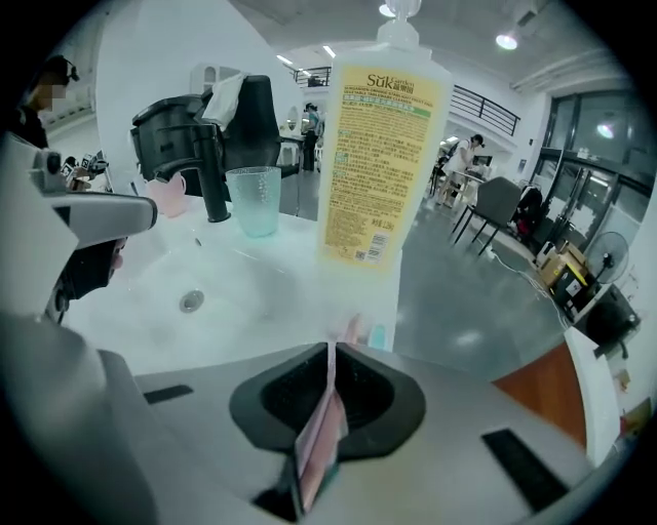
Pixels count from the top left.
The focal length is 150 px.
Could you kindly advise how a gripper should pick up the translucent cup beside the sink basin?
Grip it gently around its sides and keep it upright in case there is liquid inside.
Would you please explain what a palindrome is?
A palindrome is a word or phrase that reads the same forwards and backwards, such as "level".
Based on this photo, what's the distance between point 249,159 and the translucent teal cup at 255,200 (centimetres)? Number only.
92.5
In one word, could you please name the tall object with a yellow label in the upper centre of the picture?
Bottle
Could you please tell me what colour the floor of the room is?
Grey
Tell me the distance from the camera to point 249,159. (in centimetres) Number only.
77.9
How far back from the lens is the translucent teal cup at 255,200 (centimetres)? Number only.
18.4
